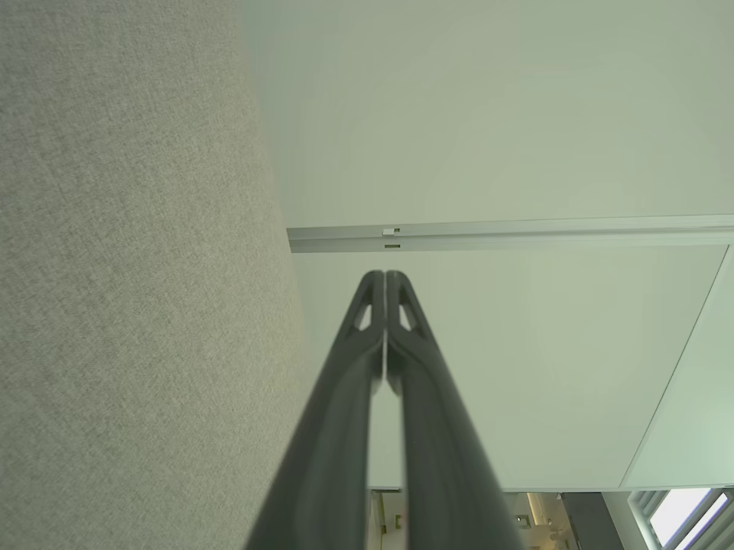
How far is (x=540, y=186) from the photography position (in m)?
0.691

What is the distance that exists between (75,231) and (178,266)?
0.241 ft

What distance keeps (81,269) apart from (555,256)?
788mm

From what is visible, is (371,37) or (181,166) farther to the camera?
(371,37)

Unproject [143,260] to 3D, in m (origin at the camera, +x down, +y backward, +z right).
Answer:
(-0.008, -0.206, -0.124)

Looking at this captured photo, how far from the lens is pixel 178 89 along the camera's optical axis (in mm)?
235

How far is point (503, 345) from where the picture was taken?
35.57 inches

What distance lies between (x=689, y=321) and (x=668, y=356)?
0.336 ft

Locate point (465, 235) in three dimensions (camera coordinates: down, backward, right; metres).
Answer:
(-0.083, -0.772, 0.206)

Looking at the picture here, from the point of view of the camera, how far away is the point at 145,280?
0.207m

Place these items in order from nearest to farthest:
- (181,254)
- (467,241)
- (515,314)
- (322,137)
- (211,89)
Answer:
(181,254) < (211,89) < (322,137) < (467,241) < (515,314)

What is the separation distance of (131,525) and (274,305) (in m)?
0.227

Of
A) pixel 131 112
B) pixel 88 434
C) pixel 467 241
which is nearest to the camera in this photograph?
pixel 88 434

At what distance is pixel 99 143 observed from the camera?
176 mm

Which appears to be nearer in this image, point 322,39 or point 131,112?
point 131,112

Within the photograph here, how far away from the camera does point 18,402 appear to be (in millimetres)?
143

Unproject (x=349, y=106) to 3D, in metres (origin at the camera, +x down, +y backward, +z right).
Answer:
(-0.307, -0.664, -0.030)

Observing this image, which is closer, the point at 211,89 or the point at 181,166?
the point at 181,166

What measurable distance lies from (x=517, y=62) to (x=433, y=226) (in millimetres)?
328

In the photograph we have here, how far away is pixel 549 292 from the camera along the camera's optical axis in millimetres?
807

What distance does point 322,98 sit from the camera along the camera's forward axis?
26.00 inches

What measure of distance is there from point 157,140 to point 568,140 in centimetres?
66.0

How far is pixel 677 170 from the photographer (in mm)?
633
